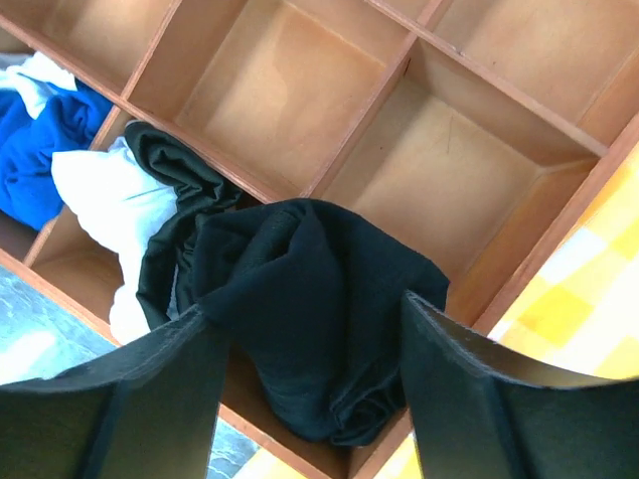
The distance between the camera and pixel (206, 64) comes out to 194 mm.
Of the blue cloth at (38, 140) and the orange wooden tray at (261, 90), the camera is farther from the orange wooden tray.
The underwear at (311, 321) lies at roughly 126 mm from the camera.
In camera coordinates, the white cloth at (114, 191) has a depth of 157 mm.
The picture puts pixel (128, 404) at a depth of 66 mm.
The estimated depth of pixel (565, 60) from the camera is 181 mm.
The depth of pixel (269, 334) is 123 mm.
